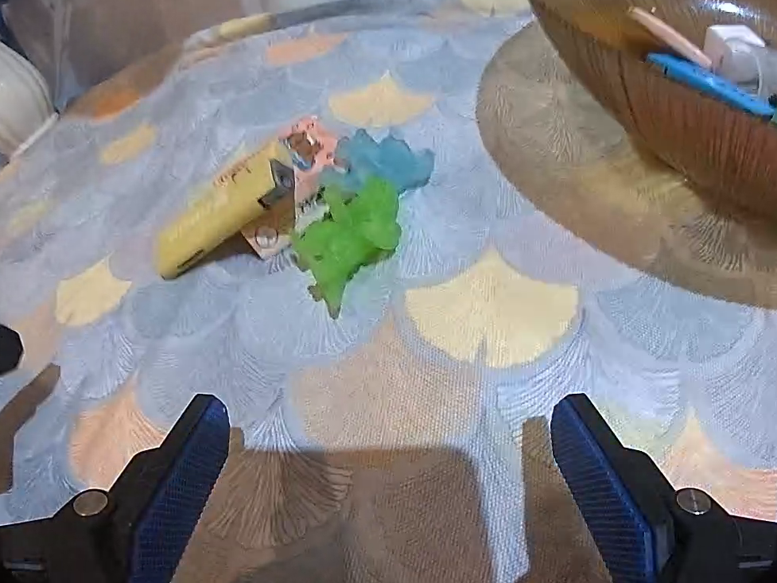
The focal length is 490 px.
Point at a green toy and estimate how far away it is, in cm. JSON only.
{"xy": [354, 232], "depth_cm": 17.4}
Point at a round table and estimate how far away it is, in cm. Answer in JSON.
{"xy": [493, 312], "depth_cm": 15.5}
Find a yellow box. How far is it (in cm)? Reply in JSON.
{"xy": [227, 208], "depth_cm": 18.0}
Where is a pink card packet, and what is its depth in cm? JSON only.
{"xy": [314, 149], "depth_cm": 20.1}
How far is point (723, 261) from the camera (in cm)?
14.3
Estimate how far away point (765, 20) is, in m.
0.199
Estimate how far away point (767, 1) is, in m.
0.197
